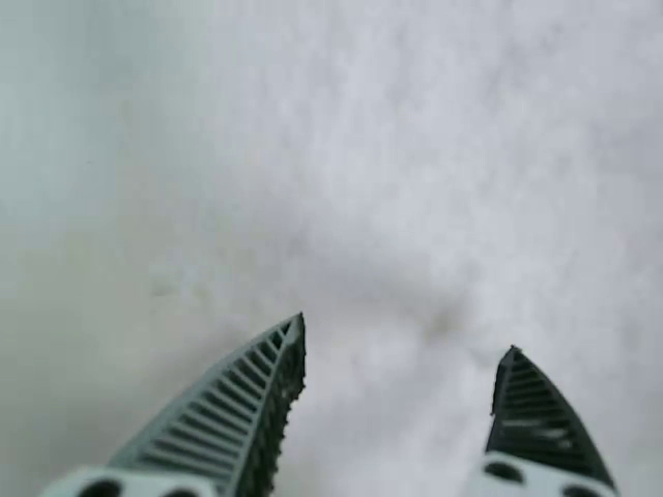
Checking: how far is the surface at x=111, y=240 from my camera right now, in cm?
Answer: 15.2 cm.
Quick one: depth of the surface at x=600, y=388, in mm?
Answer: 134 mm.
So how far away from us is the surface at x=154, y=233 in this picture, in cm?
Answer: 15.0 cm.
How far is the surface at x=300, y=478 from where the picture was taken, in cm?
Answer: 14.8 cm.
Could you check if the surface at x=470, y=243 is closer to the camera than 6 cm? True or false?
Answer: False.
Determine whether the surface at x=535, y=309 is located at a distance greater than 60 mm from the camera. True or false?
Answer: True.
